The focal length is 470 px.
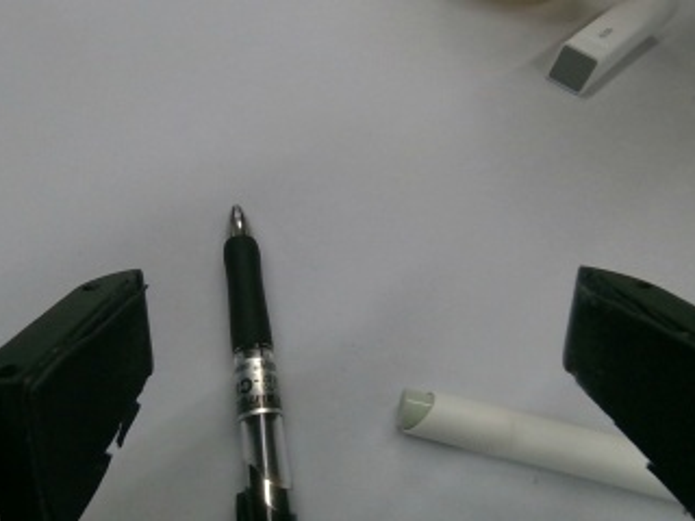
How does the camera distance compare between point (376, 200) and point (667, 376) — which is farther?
point (376, 200)

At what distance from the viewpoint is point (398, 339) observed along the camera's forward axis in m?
0.149

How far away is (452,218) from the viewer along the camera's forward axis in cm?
18.0

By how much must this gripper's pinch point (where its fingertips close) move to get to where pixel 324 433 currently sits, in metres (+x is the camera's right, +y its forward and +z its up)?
(-0.007, 0.016, -0.040)

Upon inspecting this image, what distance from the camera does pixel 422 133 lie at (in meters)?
0.205

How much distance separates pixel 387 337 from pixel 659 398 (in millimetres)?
82

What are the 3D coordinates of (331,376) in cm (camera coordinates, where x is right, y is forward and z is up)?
(-0.5, 13.9, -3.4)

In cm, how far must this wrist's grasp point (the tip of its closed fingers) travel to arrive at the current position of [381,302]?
4.3

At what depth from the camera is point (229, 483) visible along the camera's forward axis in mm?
119

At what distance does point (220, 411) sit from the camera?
0.423ft

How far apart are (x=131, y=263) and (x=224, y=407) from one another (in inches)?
2.32

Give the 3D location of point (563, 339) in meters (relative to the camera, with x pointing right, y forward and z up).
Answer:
(0.069, 0.157, -0.025)

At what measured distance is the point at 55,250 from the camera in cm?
15.0

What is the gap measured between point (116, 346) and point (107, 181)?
0.117 m

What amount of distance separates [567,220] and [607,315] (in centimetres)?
11.4

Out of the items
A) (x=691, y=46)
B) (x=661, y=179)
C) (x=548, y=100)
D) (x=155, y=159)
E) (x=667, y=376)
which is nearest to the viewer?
(x=667, y=376)

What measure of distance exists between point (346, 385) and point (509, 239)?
83 mm

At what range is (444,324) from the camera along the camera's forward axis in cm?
15.4

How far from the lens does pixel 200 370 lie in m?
0.135

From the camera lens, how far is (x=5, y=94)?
0.189 m

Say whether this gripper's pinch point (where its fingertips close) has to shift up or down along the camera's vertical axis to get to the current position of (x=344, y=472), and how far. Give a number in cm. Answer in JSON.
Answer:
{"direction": "down", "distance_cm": 4.9}

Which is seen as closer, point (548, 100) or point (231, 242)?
point (231, 242)

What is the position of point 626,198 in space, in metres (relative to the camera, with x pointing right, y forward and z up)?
(0.111, 0.198, 0.025)

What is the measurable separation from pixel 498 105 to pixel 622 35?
69 millimetres

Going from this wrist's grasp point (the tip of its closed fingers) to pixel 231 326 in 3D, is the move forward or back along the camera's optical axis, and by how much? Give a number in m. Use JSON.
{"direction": "forward", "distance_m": 0.022}

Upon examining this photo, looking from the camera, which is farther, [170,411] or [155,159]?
[155,159]

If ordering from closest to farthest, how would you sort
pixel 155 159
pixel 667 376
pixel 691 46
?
pixel 667 376
pixel 155 159
pixel 691 46
